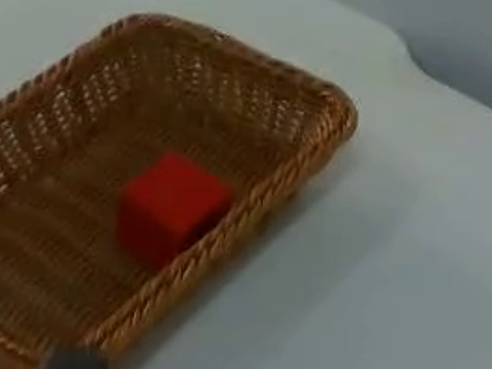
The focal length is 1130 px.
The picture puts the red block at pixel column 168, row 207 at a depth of 64.5 cm.
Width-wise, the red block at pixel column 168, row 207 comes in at 6.9 cm.
